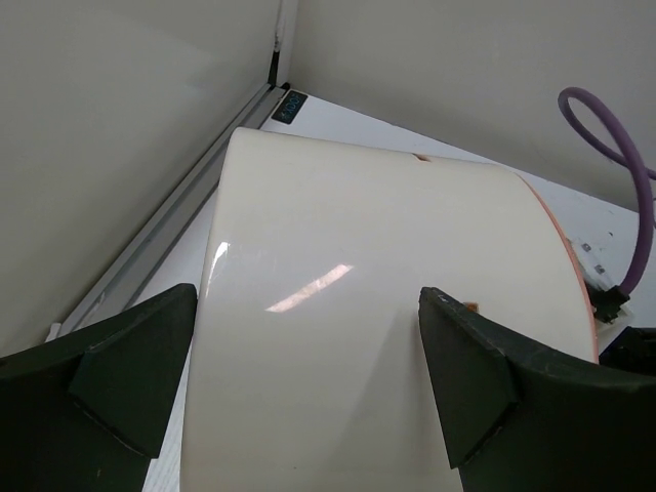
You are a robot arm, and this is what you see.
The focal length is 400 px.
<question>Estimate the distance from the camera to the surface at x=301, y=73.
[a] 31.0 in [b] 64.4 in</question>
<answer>[a]</answer>
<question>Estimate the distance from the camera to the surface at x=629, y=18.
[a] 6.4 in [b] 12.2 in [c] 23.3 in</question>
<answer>[c]</answer>
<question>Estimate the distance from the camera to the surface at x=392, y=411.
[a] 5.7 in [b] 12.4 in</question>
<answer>[a]</answer>
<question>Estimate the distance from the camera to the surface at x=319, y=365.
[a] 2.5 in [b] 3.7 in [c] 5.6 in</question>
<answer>[c]</answer>
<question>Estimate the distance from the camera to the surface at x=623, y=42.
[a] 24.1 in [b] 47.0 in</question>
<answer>[a]</answer>
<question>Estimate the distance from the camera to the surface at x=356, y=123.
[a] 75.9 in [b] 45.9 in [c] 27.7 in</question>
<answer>[c]</answer>
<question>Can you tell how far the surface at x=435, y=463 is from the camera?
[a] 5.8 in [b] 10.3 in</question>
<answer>[a]</answer>
